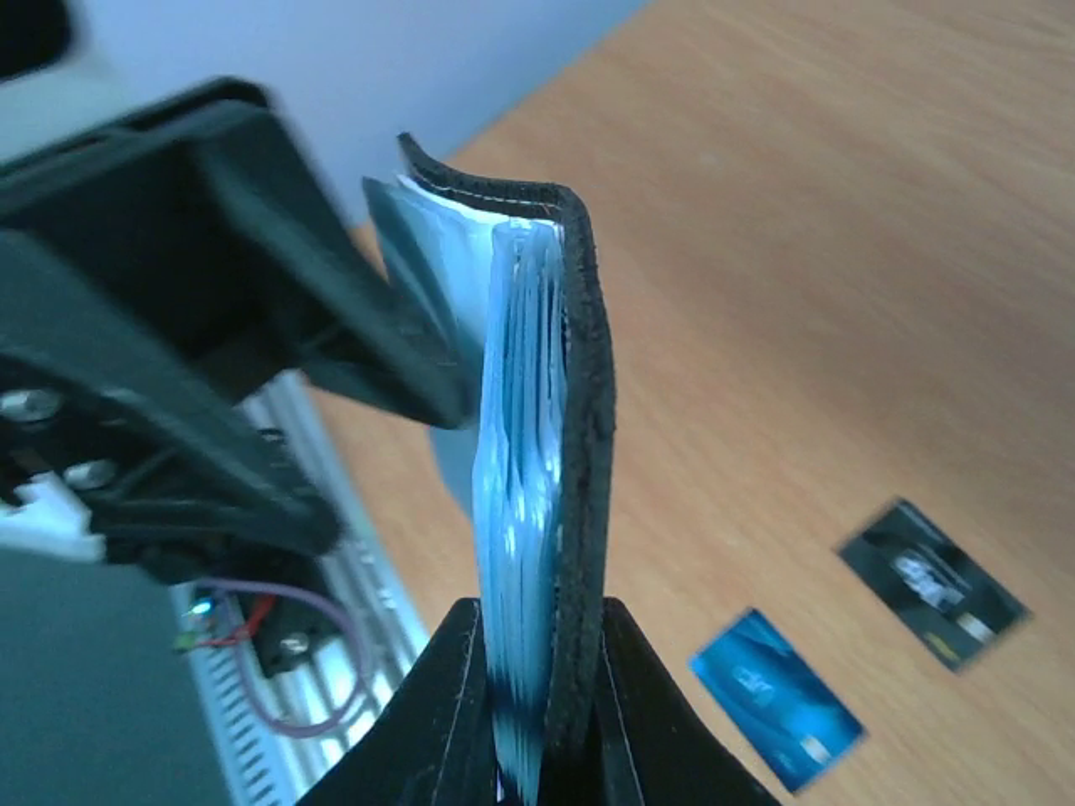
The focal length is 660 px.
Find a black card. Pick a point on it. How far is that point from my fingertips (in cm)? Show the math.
Where the fingertips would meet: at (537, 632), depth ≈ 9.5 cm
Black card: at (953, 605), depth ≈ 36.0 cm
Forward = object depth − fingertip depth = 36.0 − 9.5 = 26.5 cm
Right of the fingertips ≈ 23.1 cm
Down from the fingertips ≈ 8.0 cm
Straight-line distance = √(forward² + right² + down²) = √(26.5² + 23.1² + 8.0²) = 36.1 cm
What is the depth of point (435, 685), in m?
0.066
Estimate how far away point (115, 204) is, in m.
0.131
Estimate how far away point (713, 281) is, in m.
0.494
